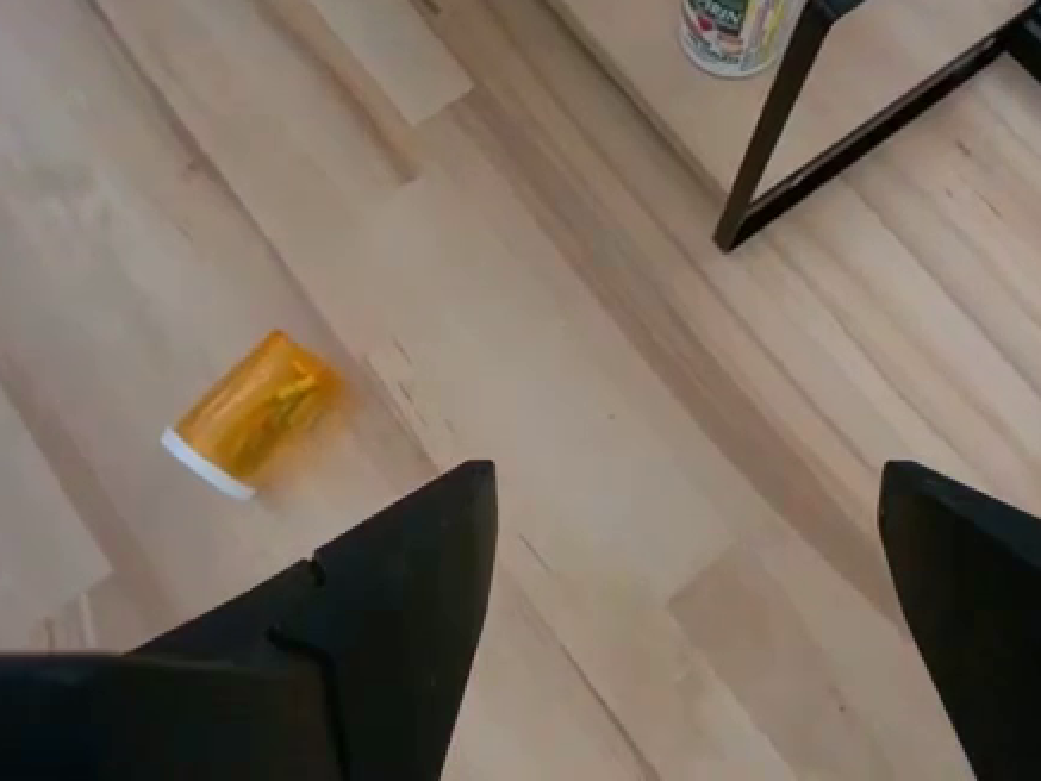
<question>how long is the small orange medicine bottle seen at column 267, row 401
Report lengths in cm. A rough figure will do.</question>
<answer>7 centimetres</answer>
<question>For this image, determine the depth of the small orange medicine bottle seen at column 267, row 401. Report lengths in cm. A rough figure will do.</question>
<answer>34 centimetres</answer>
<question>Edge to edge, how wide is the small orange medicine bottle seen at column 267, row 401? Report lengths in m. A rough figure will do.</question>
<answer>0.04 metres</answer>
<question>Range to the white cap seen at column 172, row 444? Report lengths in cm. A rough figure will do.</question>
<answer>32 centimetres</answer>
